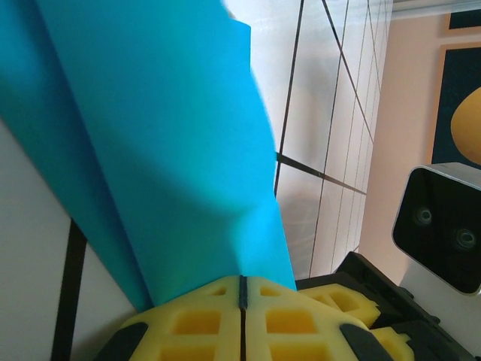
Q1. What is the distance between the camera and the teal sheet at (132, 105)?
A1. Approx. 0.060 m

Q2. left/right distance from the fingertips to the teal sheet at (132, 105)
A2. Left 0.023 m

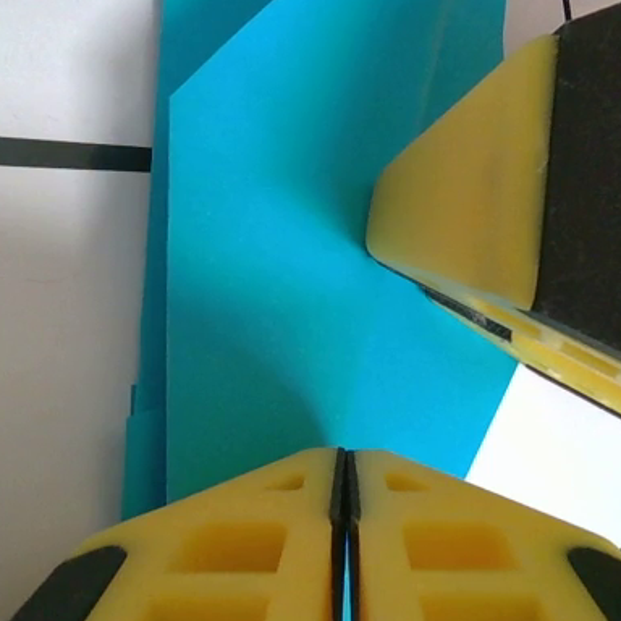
Q3. What is the distance between the camera and the teal sheet at (325, 29)?
A3. Approx. 0.111 m

Q4. left/right distance from the fingertips to the teal sheet at (325, 29)
A4. Left 0.004 m

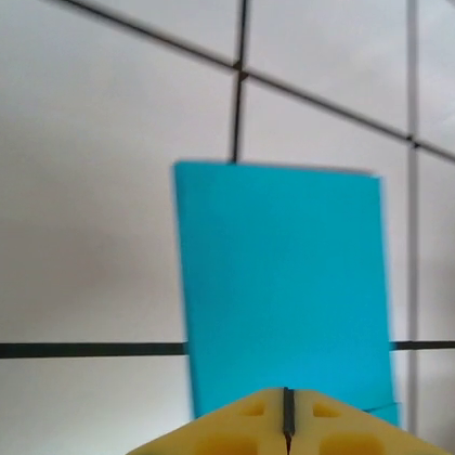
Q5. What is the distance between the camera and the teal paper at (283, 273)?
A5. Approx. 0.160 m

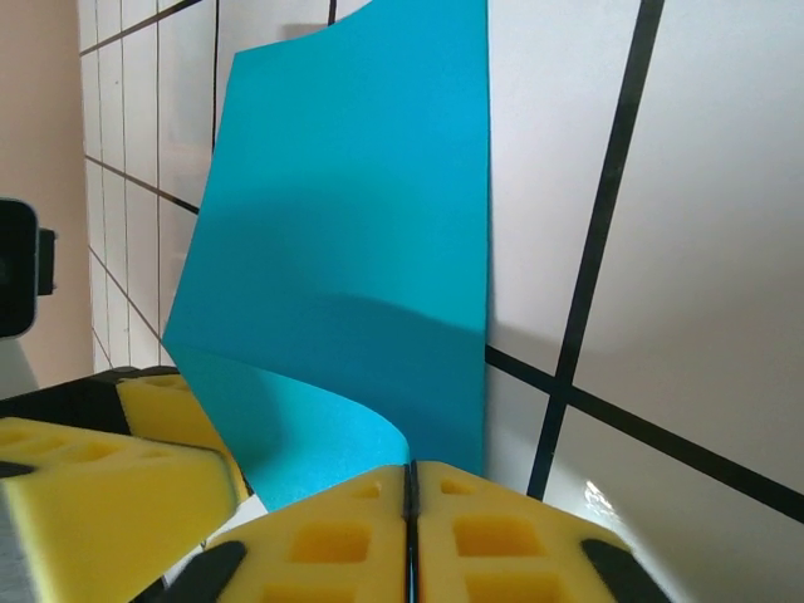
Q6. What is the distance between the camera and the teal-cyan paper sheet at (319, 200)?
A6. Approx. 0.148 m

